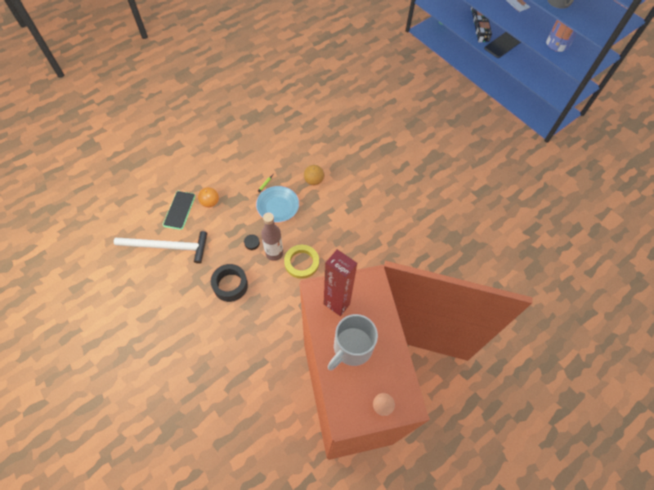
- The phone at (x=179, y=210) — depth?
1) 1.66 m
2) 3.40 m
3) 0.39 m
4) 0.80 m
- 1)
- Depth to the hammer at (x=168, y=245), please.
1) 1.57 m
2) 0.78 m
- 1)
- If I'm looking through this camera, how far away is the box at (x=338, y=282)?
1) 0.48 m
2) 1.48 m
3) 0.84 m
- 3)
